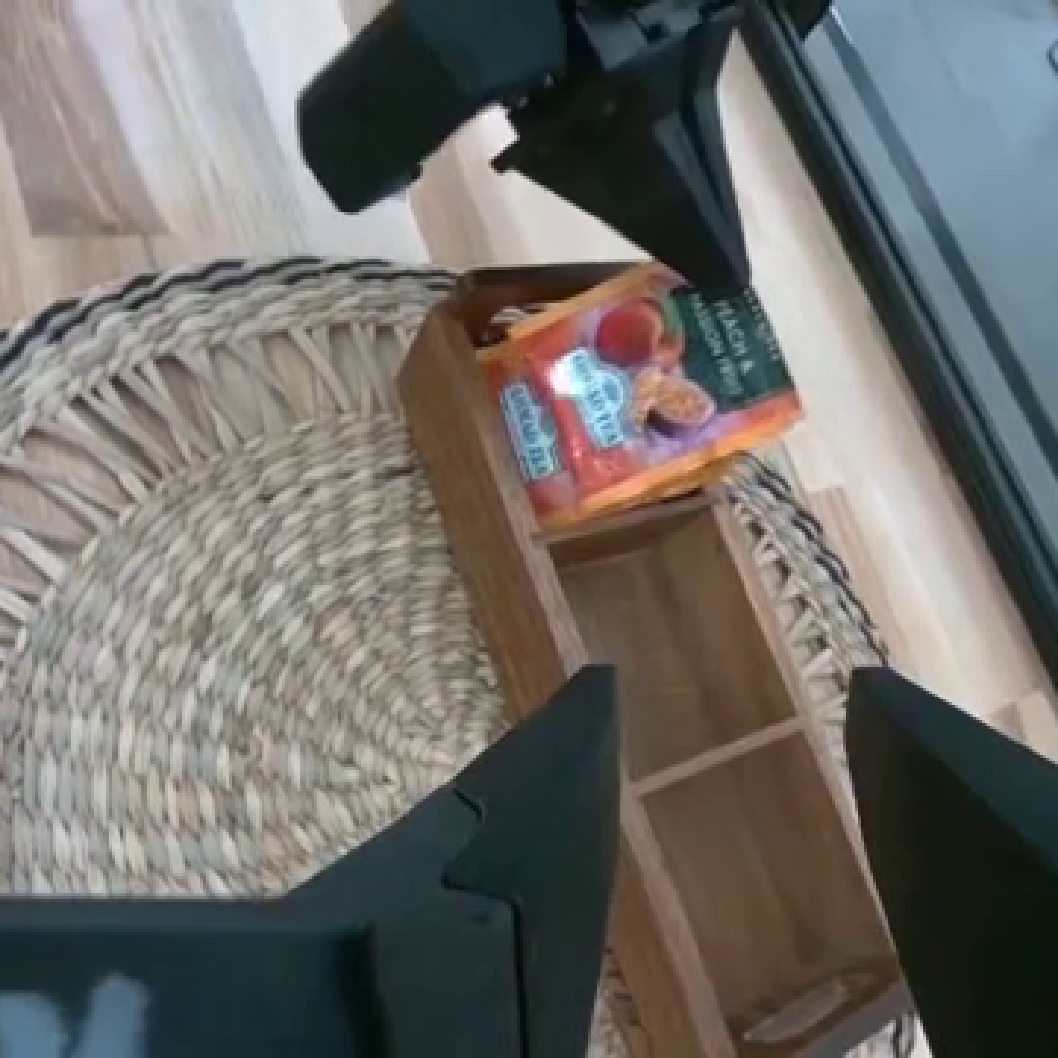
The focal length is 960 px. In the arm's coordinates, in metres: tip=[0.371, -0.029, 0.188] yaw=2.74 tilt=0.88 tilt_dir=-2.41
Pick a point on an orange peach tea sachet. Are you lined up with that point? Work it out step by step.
Orange peach tea sachet: at (636, 377)
Spot straight below the gripper: (363, 856)
Offset right in the picture ~ 0.056 m
Offset up in the picture ~ 0.142 m
Picture right, in the arm's axes = (cos(yaw), sin(yaw)) = (cos(2.74), sin(2.74)) = (-0.920, 0.391)
Picture up, in the arm's axes = (-sin(yaw), cos(yaw)) = (-0.391, -0.920)
Move = offset right * picture right + offset up * picture up = 0.056 * (-0.920, 0.391) + 0.142 * (-0.391, -0.920) = (-0.107, -0.109) m
New position = tip + move = (0.371, -0.029) + (-0.107, -0.109) = (0.264, -0.138) m
Length of the move = sqrt((-0.107)**2 + (-0.109)**2) = 0.153 m
Lined up (within 0.02 m)? 0.153 >= 0.02, so no
